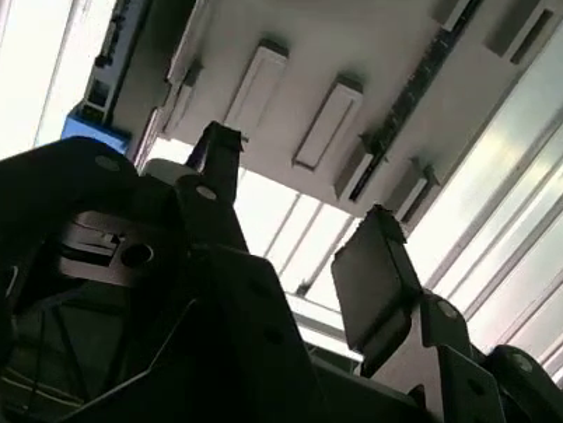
**Camera-wise, the grey fixture tray at 376,23 or pixel 128,203, which is closer?**
pixel 128,203

**Need the closer of pixel 390,231 and pixel 476,4 to the camera.**
Pretty sure it's pixel 390,231.

**distance camera pixel 84,3
Measure in millimeters.**
About 302 millimeters.

